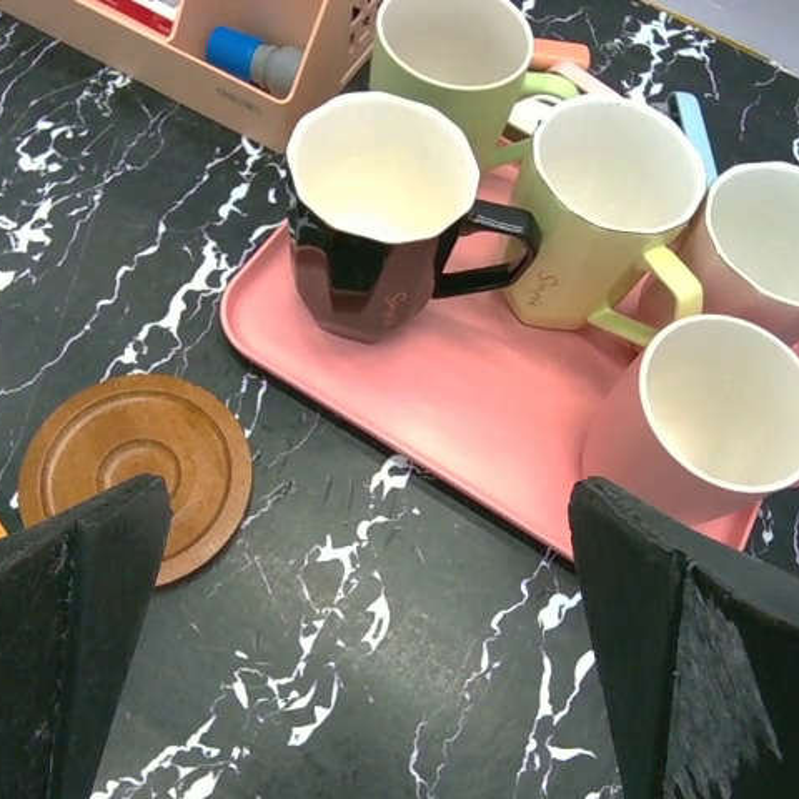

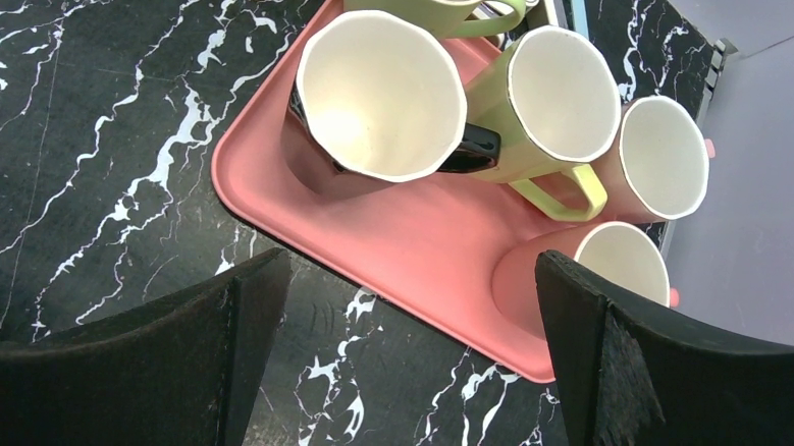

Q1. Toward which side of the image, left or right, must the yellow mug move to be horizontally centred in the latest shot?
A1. Left.

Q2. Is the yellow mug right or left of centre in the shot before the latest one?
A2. Right.

